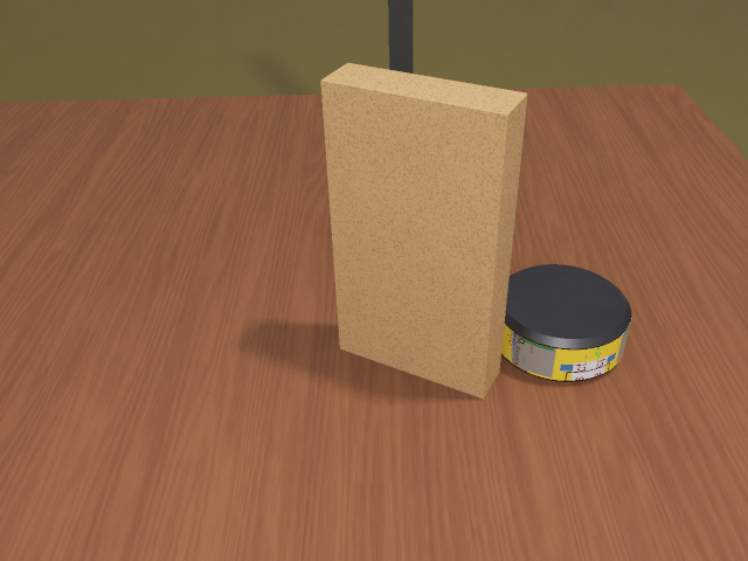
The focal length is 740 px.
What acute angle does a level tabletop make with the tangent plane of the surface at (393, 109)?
90 degrees.
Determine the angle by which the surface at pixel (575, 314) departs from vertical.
90 degrees.
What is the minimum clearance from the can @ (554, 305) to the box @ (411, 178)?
0.8 cm.
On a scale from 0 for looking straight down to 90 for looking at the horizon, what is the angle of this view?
54 degrees.
